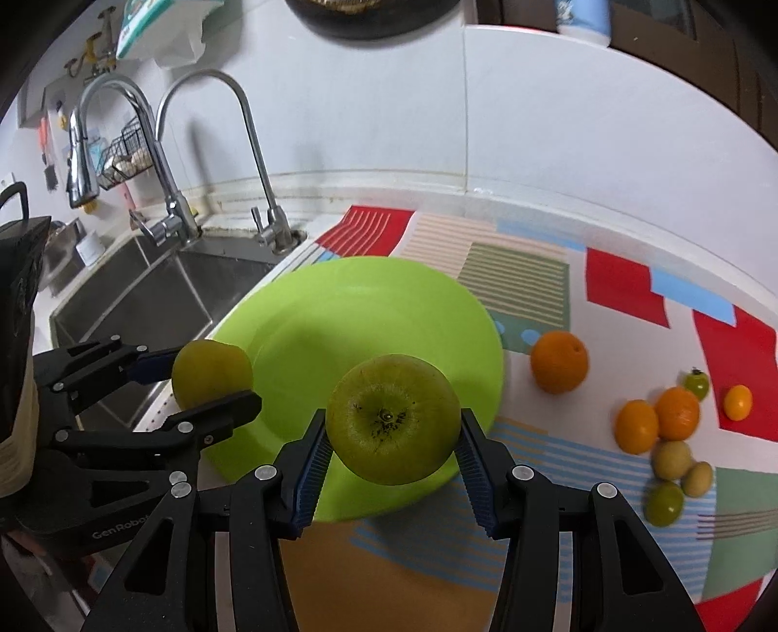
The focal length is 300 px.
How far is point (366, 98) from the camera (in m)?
0.270
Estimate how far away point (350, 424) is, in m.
0.095
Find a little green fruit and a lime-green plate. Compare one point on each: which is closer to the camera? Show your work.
Little green fruit: pixel (393, 420), depth: about 9.3 cm
Lime-green plate: pixel (328, 317), depth: about 23.8 cm
Compare the depths: 9.3 < 23.8
Answer: little green fruit
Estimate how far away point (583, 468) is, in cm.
14.1
